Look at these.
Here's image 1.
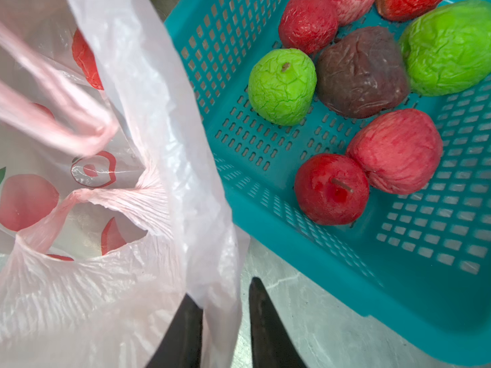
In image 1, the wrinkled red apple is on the right.
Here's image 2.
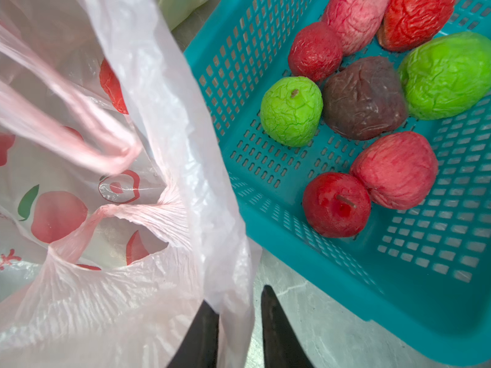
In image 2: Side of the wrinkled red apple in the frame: right.
